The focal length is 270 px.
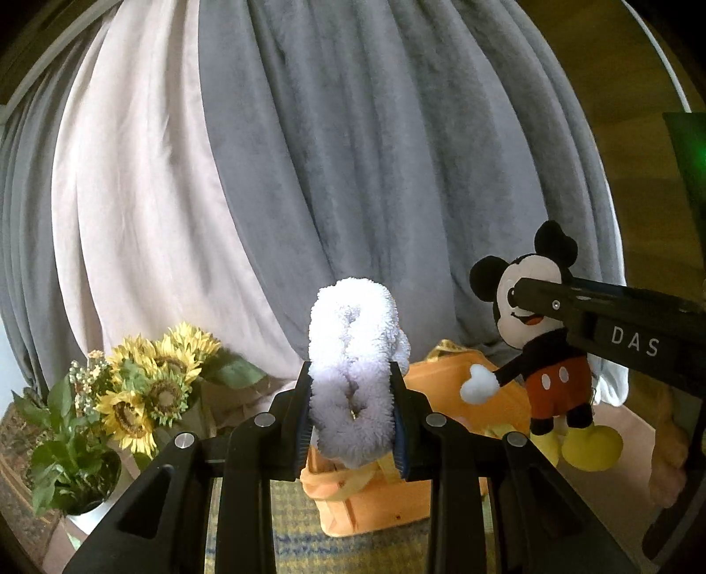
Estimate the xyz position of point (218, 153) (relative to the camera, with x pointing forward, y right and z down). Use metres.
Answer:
(0.379, -0.226, -0.251)

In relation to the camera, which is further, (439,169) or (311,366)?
(439,169)

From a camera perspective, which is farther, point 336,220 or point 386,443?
point 336,220

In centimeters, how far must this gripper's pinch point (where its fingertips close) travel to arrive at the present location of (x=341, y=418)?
4.2

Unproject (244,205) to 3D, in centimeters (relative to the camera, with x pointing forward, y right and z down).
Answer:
(39.0, -16.7, -15.0)

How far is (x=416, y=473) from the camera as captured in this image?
0.06m

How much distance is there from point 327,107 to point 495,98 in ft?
0.87

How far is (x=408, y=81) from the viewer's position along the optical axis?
31.3 cm

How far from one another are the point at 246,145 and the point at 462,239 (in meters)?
0.39

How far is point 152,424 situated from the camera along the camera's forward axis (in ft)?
0.76

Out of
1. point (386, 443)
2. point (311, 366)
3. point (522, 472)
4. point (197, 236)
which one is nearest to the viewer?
point (522, 472)

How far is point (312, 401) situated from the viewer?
0.10 m

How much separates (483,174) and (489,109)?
0.357ft

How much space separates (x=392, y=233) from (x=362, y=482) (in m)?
0.33

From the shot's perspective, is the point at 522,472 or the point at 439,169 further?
the point at 439,169

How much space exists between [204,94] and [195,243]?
29.2 cm

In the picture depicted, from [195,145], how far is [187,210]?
132 millimetres

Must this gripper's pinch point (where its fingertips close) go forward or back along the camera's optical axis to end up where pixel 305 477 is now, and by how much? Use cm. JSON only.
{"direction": "forward", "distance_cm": 8.7}

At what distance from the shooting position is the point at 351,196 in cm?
39.3

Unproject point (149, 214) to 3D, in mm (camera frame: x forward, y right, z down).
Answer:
(361, -350, -149)

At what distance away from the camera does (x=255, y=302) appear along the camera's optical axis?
494 millimetres

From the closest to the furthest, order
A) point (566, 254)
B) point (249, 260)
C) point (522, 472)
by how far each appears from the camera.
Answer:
point (522, 472)
point (566, 254)
point (249, 260)

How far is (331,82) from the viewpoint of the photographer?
13.31 inches

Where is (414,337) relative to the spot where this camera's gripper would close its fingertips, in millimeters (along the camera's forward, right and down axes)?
(318, 110, 28)

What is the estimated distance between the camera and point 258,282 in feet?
1.62

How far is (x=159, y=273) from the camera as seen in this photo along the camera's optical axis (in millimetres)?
393

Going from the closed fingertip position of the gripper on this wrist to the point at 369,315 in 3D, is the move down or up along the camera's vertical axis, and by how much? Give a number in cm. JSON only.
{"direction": "up", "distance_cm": 2.8}
